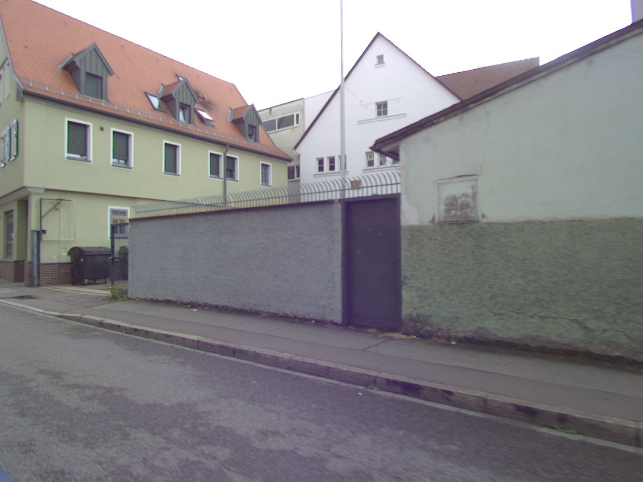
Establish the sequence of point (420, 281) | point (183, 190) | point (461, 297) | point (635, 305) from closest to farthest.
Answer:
point (635, 305) < point (461, 297) < point (420, 281) < point (183, 190)

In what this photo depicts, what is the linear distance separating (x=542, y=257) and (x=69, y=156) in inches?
685

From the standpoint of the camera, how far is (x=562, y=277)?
208 inches

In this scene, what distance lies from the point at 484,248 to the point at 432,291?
3.13ft

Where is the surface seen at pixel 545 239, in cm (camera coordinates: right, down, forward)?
(279, -3, 542)

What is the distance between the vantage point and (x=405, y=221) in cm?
657

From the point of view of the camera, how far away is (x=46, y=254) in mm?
16164

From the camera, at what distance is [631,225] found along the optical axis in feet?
15.9

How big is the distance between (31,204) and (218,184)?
349 inches

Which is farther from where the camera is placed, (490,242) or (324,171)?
(324,171)

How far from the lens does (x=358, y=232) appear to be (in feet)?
23.9

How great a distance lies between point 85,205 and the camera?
1736 centimetres

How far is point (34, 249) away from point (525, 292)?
54.5ft

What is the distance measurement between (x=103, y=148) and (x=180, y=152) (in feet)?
12.7

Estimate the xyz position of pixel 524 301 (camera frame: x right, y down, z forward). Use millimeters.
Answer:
(2578, 743, 5537)

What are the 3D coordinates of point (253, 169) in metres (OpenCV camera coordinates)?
(-3.92, -4.05, 24.98)

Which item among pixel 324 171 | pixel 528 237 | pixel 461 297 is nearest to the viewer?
pixel 528 237

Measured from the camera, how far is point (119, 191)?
721 inches

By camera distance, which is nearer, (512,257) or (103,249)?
(512,257)

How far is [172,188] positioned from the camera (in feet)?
67.3

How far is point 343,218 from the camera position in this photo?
7.33m

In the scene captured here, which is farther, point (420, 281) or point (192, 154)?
point (192, 154)

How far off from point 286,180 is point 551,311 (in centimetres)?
2315
